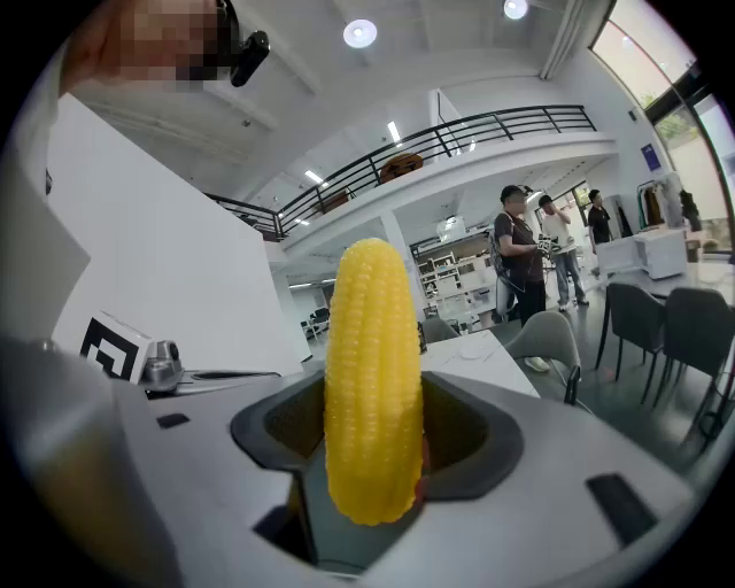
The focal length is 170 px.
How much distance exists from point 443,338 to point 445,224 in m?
1.99

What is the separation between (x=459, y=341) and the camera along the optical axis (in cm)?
96.9

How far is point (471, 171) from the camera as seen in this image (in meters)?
2.17

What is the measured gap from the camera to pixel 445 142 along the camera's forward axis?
2354mm

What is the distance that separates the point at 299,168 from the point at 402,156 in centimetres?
409.5

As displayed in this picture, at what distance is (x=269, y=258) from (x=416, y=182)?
3.08m

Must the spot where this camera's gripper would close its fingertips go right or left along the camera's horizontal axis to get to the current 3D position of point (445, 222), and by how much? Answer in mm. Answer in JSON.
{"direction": "right", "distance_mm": 1169}

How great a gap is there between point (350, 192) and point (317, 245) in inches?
48.60

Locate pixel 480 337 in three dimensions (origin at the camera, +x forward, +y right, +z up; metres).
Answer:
(0.913, 0.640, -0.285)

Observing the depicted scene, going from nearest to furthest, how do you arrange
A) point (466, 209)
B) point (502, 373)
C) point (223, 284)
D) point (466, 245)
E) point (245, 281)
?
point (502, 373) < point (223, 284) < point (245, 281) < point (466, 209) < point (466, 245)

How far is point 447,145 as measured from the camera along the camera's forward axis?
2.48 meters

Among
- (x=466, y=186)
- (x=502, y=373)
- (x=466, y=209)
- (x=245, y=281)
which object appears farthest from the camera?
(x=466, y=209)

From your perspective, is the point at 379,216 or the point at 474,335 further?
the point at 379,216

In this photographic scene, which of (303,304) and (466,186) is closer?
(466,186)

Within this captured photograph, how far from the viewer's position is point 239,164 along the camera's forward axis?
11.204 ft

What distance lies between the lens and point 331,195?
3.29 meters

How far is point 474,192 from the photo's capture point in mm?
2991

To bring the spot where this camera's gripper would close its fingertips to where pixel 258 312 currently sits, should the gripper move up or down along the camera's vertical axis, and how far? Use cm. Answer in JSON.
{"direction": "down", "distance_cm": 12.5}

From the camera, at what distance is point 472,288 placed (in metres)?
2.48

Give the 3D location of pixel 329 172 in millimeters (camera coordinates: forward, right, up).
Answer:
(5560, -1609, 4277)

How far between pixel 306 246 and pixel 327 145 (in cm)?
373.0

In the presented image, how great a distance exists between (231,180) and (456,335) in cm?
643.0

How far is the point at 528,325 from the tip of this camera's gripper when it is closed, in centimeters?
119.4

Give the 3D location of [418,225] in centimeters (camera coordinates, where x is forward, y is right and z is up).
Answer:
(466.3, 129.8, 180.4)

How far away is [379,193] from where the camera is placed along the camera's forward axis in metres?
2.63

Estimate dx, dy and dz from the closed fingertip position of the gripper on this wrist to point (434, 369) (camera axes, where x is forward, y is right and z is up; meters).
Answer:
(0.660, 0.306, -0.334)

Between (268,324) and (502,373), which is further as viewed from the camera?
(268,324)
